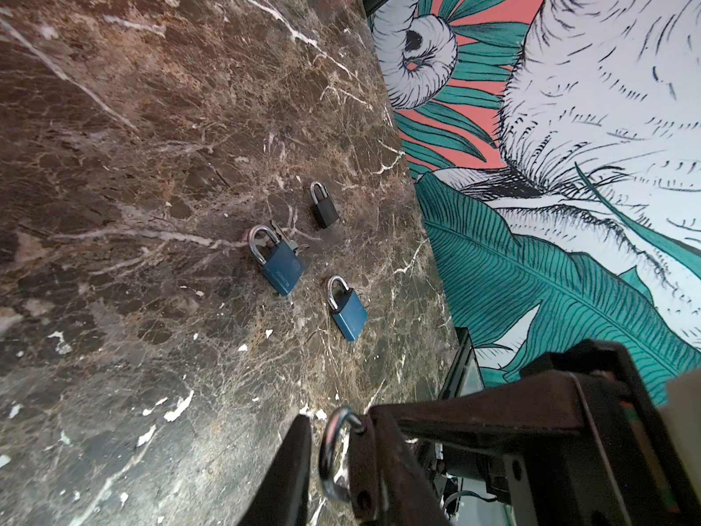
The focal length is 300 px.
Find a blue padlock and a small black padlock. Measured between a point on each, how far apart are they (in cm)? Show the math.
Blue padlock: pixel (349, 313), depth ≈ 34.2 cm
Small black padlock: pixel (326, 213), depth ≈ 35.0 cm
Gap across the image ≈ 11.1 cm
Depth gap = 35.0 − 34.2 = 0.8 cm
Distance = √(gap across the image² + depth gap²) = √(11.1² + 0.8²) = 11.1 cm
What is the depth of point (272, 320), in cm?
27.2
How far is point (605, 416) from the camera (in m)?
0.104
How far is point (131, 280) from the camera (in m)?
0.191
